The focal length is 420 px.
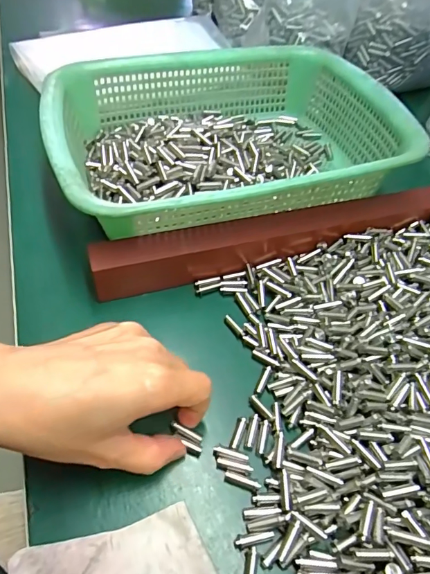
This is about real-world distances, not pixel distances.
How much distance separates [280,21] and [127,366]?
0.470 metres

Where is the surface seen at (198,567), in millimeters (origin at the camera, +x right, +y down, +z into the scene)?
(-8, 142, 212)

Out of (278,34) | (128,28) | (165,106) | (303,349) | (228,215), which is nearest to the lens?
(303,349)

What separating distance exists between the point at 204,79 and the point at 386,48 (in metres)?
0.238

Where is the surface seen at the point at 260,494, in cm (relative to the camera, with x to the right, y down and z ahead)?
(2.5, 11.7, 23.5)

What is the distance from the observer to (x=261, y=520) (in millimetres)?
226

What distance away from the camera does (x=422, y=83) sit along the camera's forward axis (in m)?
0.557

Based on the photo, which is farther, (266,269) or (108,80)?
(108,80)

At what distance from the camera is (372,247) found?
1.130 feet

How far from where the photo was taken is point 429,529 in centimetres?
21.7

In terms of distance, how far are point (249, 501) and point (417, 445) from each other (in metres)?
0.108

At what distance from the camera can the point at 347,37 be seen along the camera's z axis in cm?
51.5

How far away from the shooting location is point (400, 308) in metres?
0.312

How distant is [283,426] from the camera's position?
0.264 meters

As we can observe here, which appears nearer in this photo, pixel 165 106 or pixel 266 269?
pixel 266 269

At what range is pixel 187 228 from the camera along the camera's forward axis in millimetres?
319

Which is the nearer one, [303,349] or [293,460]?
[293,460]

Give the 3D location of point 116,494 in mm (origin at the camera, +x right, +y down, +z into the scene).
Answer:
(-55, 116, 234)

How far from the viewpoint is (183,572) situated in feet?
0.692

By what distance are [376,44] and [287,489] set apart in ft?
1.683

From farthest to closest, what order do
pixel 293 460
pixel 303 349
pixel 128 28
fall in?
1. pixel 128 28
2. pixel 303 349
3. pixel 293 460

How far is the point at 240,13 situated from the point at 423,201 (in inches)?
15.98

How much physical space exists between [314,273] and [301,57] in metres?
0.256
